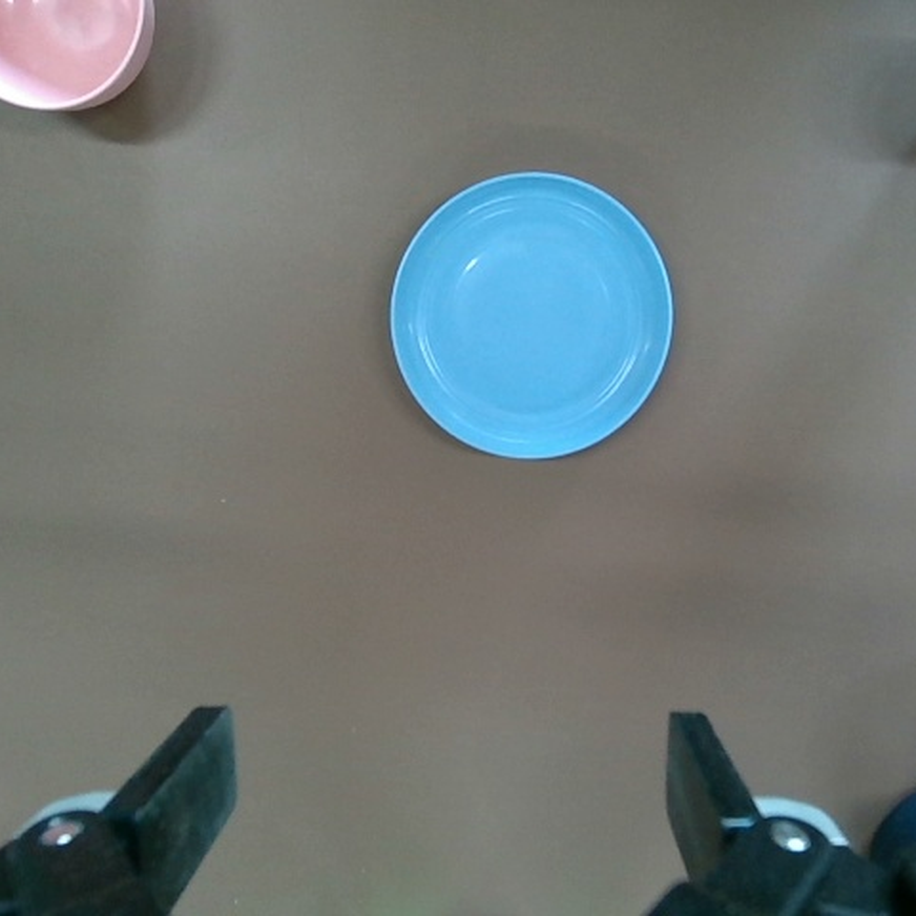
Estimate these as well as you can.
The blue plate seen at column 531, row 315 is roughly 20.1 centimetres across.
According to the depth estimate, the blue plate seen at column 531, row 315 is 54.0 centimetres from the camera.
